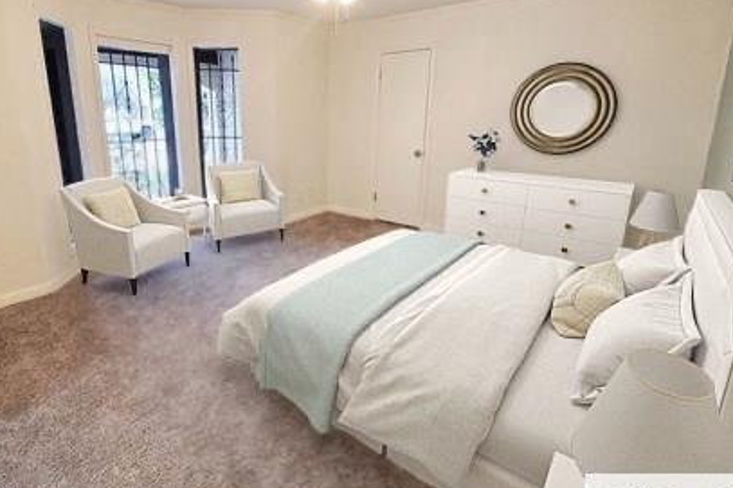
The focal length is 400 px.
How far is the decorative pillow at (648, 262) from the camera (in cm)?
169.9
